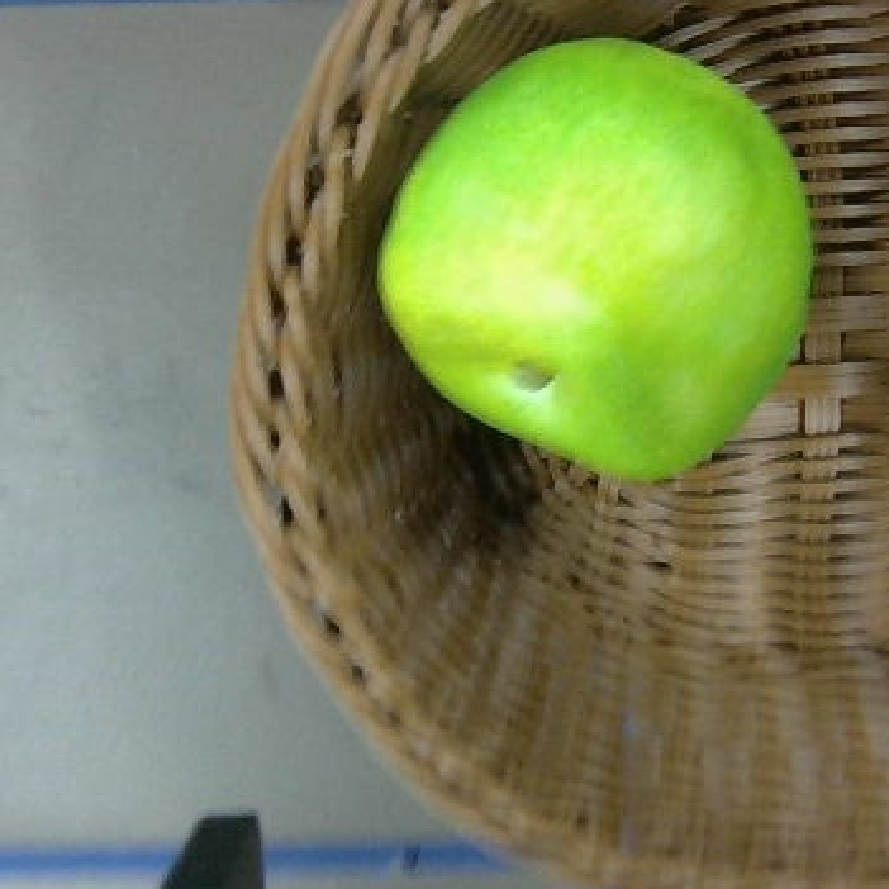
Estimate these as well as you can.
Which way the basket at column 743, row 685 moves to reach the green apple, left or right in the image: left.
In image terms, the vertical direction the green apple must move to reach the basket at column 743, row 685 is down.
